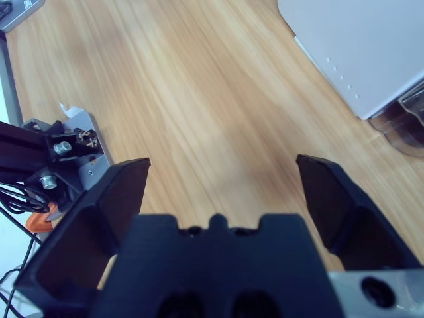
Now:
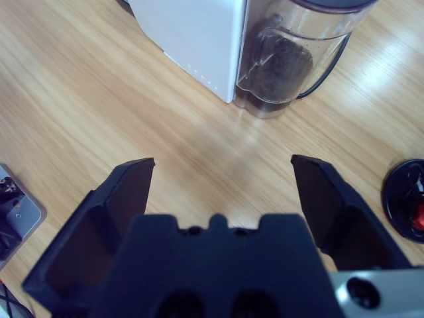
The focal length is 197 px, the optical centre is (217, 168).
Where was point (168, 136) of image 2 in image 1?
[269, 138]
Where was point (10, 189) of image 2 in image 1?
[91, 144]
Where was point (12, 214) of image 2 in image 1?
[85, 169]
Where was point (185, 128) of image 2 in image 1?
[292, 135]
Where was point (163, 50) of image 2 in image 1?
[294, 35]
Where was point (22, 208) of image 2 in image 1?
[96, 166]
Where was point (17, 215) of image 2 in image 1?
[90, 172]
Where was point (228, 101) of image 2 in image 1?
[364, 118]
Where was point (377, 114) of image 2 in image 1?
out of view
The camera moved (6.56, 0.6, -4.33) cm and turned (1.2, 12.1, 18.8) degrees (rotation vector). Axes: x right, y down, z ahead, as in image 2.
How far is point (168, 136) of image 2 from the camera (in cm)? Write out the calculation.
In image 1: (269, 138)
Lens distortion: small
Corrected for the turn = (269, 138) rotated by (-1.2, -12.1, -18.8) degrees = (216, 135)
Parallax in x = 216 − 168 = 48 px
Pixels from centre = 216 − 217 = -1 px
Depth = (focal length × move right − pixels from centre × move ahead) / parallax = (197 × 6.56 − (-1) × (-4.33)) / 48 = (1292.32 − 4.33) / 48 = 1287.99 / 48 = 26.8 cm
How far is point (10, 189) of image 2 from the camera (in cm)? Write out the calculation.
In image 1: (91, 144)
Lens distortion: too large to triangulate
Depth ≈ 23.4 cm
